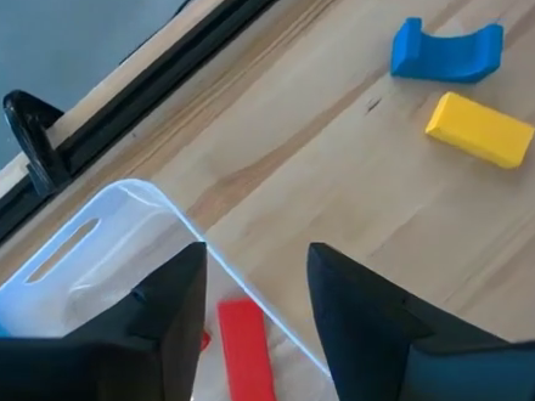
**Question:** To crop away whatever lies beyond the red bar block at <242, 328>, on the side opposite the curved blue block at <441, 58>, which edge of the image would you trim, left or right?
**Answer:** Left.

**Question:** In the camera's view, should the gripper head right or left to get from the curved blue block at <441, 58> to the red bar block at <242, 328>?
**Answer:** Left.

